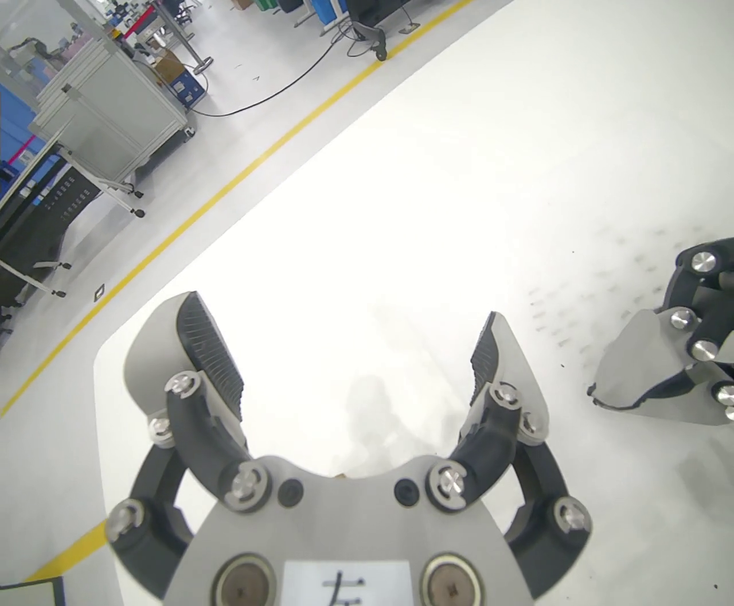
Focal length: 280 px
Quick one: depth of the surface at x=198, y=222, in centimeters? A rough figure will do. approx. 180 cm
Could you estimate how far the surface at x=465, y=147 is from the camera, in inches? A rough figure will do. approx. 11 in
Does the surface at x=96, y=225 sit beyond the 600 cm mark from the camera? no
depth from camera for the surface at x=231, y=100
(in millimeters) approx. 2433 mm
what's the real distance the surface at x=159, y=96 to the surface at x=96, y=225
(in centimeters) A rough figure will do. approx. 136 cm
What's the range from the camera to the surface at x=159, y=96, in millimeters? approx. 2172 mm
